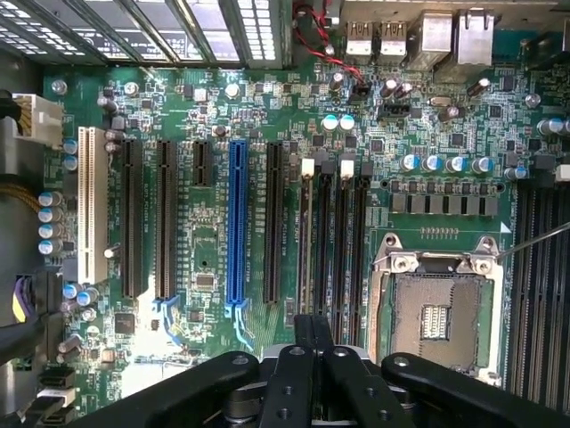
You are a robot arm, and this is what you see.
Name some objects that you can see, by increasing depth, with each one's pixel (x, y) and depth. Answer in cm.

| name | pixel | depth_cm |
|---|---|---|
| red wire | [319, 19] | 17.1 |
| green motherboard | [262, 199] | 20.2 |

